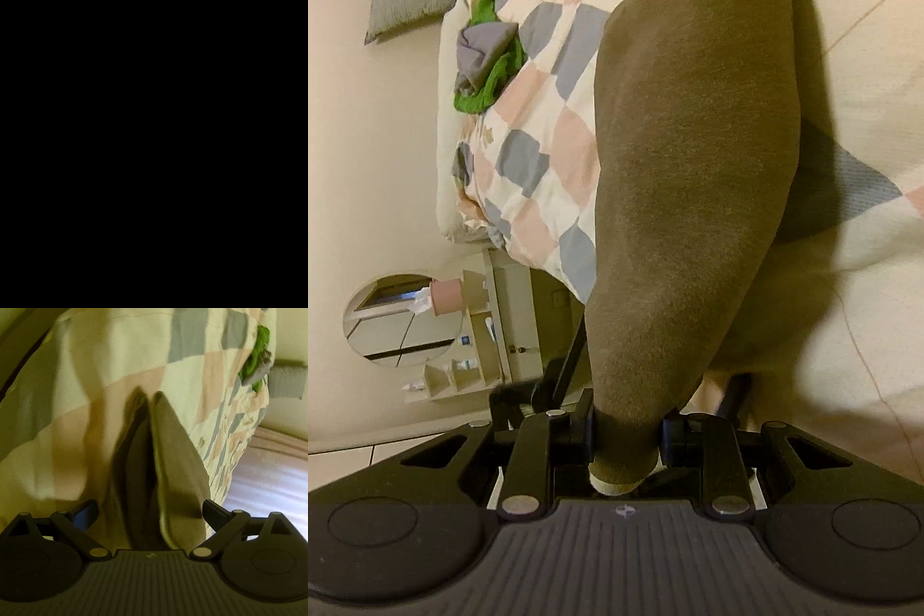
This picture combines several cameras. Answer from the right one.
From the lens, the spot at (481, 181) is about 715 millimeters away.
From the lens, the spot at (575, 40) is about 319 millimeters away.
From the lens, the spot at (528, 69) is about 451 millimeters away.
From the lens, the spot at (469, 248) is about 1233 millimeters away.
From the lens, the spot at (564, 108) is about 369 millimeters away.
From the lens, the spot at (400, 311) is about 1220 millimeters away.
